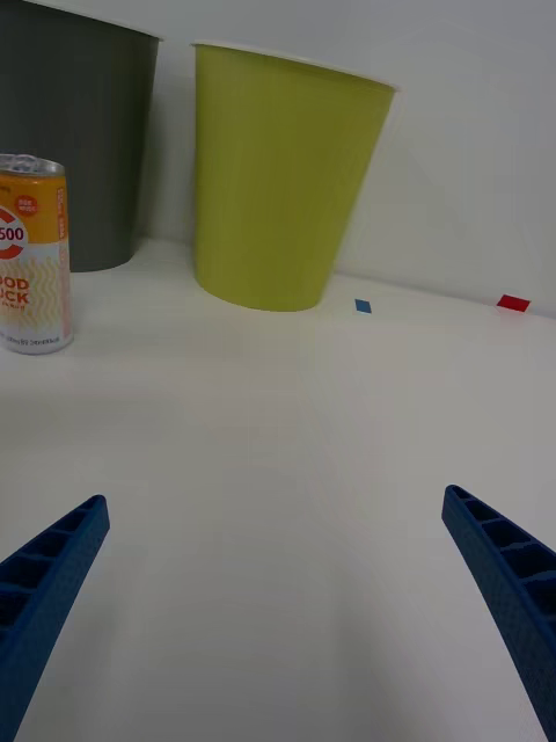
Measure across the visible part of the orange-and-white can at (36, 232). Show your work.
Actual size ≈ 14.0 cm
Opposite edges: (36, 157), (36, 354)
Apparent size = 354 - 157 = 197 px
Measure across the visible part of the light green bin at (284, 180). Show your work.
Actual size ≈ 22.8 cm
Opposite edges: (242, 305), (296, 61)
Apparent size = √((296 - 242)² + (305 - 61)²) = 250 px
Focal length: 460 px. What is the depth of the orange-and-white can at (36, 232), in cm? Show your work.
Depth = focal length · actual size / apparent size = 460 · 14.0 / 197 = 32.7 cm
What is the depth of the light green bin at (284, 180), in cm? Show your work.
Depth = focal length · actual size / apparent size = 460 · 22.8 / 250 = 42.0 cm
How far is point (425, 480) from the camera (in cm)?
31.3
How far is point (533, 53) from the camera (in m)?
0.506
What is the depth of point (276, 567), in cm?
23.4
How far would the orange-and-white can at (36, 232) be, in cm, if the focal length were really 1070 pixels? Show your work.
Depth = focal length · actual size / apparent size = 1070 · 14.0 / 197 = 76.0 cm
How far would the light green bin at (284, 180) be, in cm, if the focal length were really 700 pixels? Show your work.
Depth = focal length · actual size / apparent size = 700 · 22.8 / 250 = 63.8 cm
